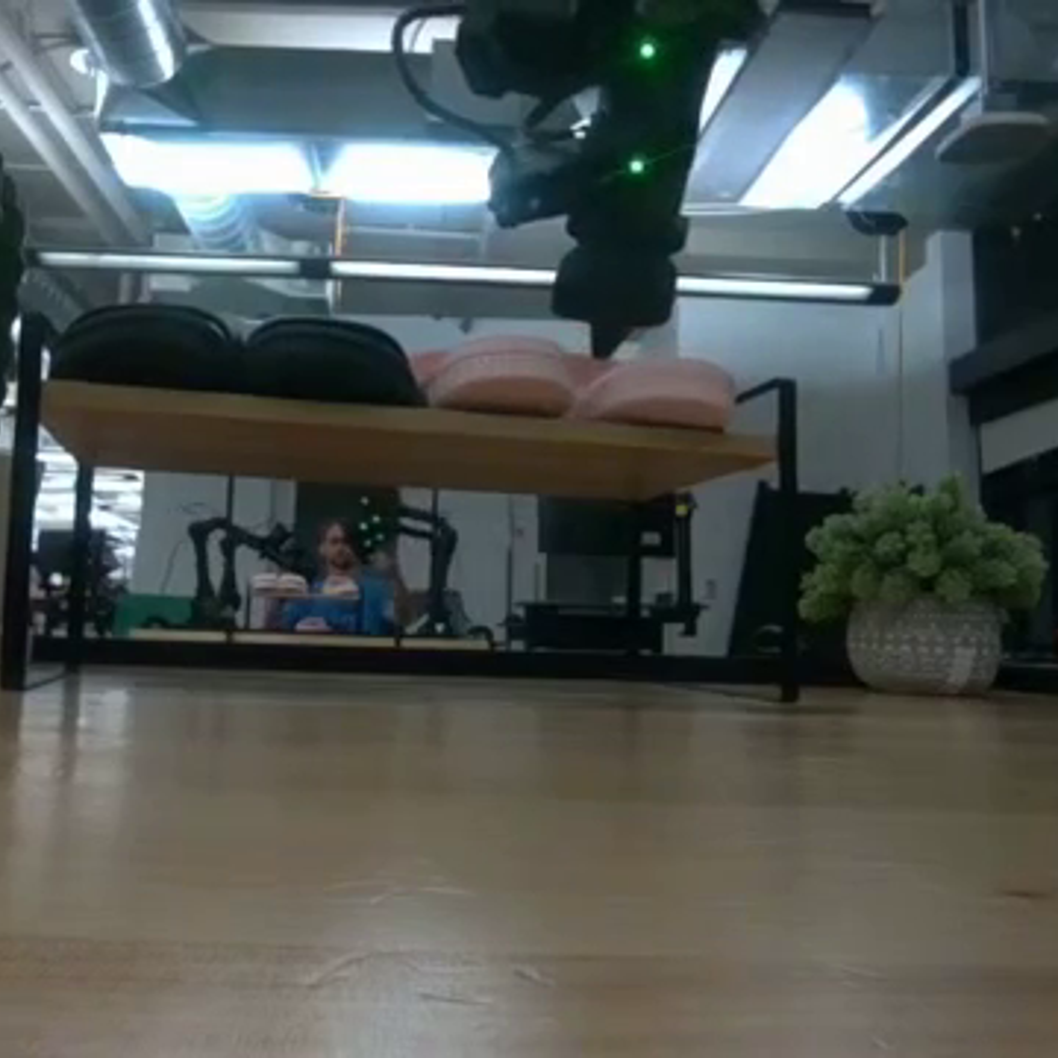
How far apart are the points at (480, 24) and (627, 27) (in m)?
0.080
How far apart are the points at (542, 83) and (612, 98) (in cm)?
4.1
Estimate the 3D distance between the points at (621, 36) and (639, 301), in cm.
13.1
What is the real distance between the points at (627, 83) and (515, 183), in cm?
7.4
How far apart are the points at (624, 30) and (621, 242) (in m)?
0.107
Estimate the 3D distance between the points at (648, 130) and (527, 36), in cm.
8.0
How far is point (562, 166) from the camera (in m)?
0.533
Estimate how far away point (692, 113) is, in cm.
50.1
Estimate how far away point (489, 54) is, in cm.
51.6
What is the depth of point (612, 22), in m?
0.487
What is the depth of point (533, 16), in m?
0.496
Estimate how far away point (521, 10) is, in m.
0.498
